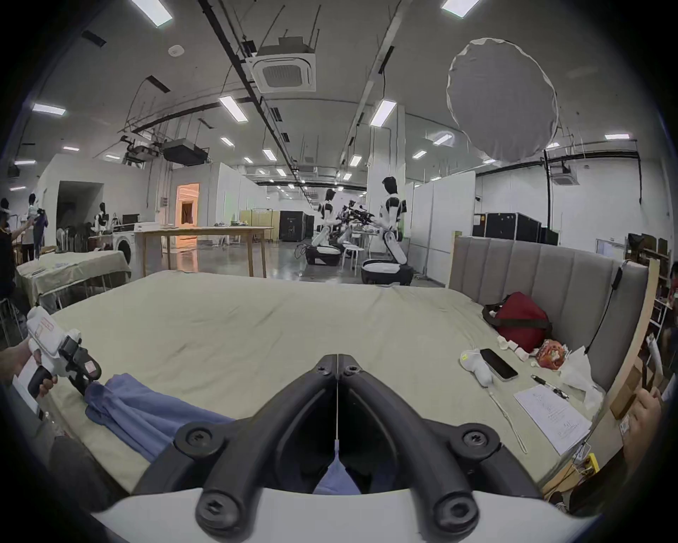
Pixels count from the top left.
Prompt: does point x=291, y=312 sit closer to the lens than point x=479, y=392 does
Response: No

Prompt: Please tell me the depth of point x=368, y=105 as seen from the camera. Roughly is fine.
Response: 16 feet

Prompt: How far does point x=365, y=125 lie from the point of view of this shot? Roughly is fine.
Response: 19 feet

